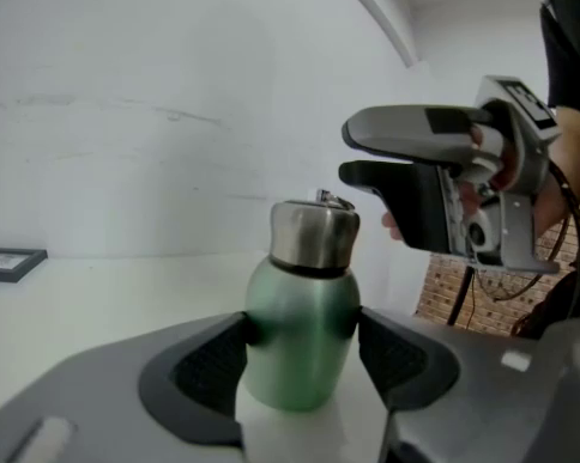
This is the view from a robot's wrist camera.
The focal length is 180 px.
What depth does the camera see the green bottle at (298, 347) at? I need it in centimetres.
9.9 cm
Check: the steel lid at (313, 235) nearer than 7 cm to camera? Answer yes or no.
no
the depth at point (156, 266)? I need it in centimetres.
31.4 cm
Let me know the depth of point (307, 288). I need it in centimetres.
9.6 cm
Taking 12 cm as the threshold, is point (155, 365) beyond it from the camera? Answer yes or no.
no
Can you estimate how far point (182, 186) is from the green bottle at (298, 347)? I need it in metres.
0.352 m
